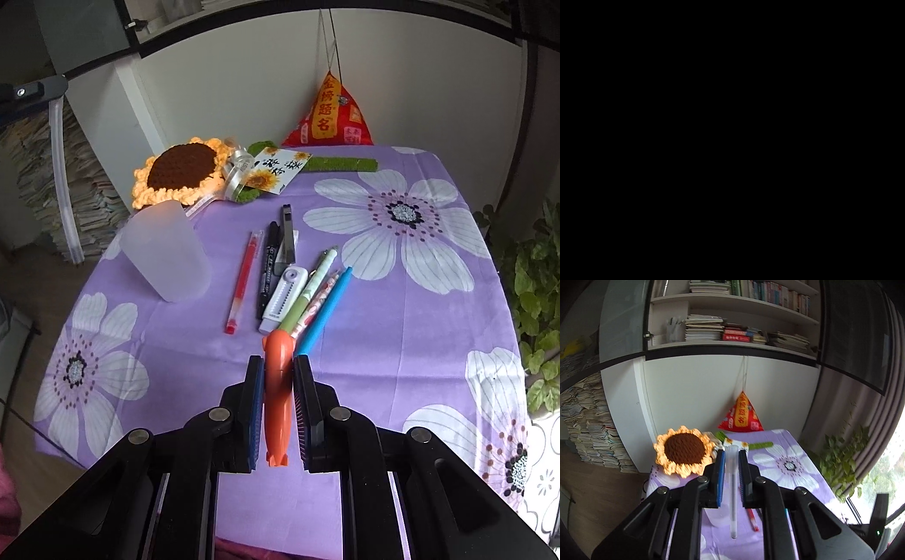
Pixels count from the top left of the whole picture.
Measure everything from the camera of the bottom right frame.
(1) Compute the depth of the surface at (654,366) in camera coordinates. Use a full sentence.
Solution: Along the camera's viewing axis, the surface at (654,366) is 51.0 centimeters out.
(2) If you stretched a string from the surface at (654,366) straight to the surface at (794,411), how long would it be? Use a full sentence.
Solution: The 3D distance between the surface at (654,366) and the surface at (794,411) comes to 89.8 centimeters.
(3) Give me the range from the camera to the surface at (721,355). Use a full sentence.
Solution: The camera is separated from the surface at (721,355) by 56.9 centimeters.
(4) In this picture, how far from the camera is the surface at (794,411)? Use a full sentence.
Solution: The camera is separated from the surface at (794,411) by 85.7 centimeters.
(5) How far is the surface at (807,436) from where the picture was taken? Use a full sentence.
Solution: Along the camera's viewing axis, the surface at (807,436) is 98.7 centimeters out.
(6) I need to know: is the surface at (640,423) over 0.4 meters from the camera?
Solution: yep
